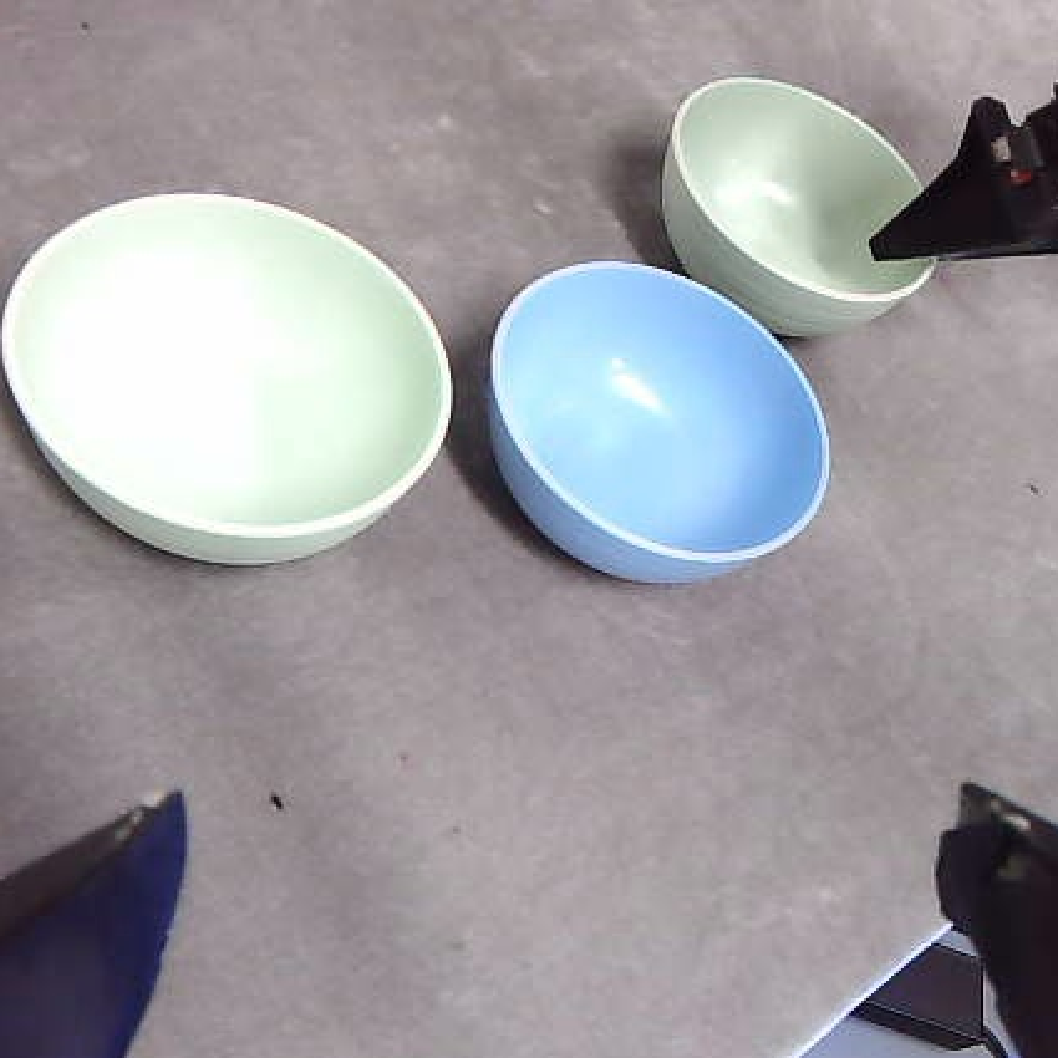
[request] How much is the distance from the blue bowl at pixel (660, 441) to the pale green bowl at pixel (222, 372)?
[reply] 17.4 cm.
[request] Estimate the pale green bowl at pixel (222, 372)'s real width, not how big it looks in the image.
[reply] 13.7 cm.
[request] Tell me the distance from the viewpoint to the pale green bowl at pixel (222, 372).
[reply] 41.4 cm.
